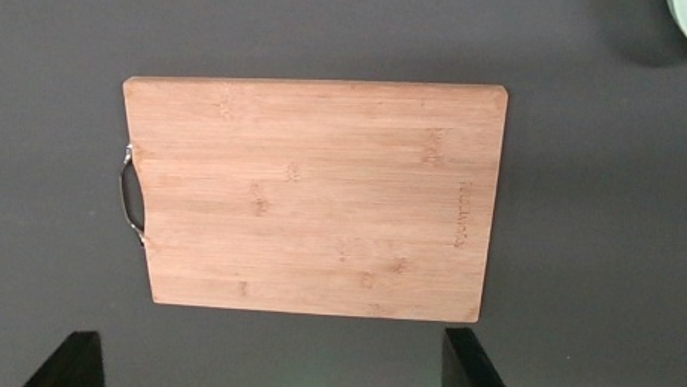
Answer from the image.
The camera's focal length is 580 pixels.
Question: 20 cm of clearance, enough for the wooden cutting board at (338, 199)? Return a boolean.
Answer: false

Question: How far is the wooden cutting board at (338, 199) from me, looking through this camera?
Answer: 53.4 cm

